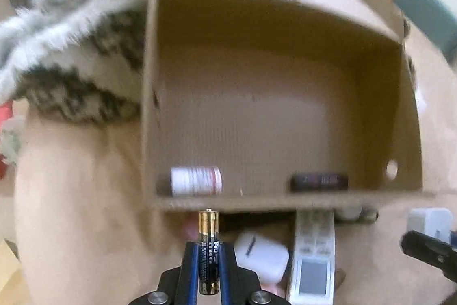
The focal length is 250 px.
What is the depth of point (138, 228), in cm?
22.9
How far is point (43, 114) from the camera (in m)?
0.265
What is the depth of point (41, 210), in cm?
22.1
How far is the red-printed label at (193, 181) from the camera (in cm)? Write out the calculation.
Actual size: about 5.0 cm
Edge pixels: (169, 181), (221, 181)
Size in the image = 221 - 169 = 52 px
Distance = focal length * actual size / size in the image = 250 * 5.0 / 52 = 24.0 cm
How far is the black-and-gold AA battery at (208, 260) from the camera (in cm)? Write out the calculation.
Actual size: about 4.2 cm
Edge pixels: (208, 209), (209, 295)
Size in the image = sqrt((209 - 208)^2 + (295 - 209)^2) = 86 px
Distance = focal length * actual size / size in the image = 250 * 4.2 / 86 = 12.2 cm
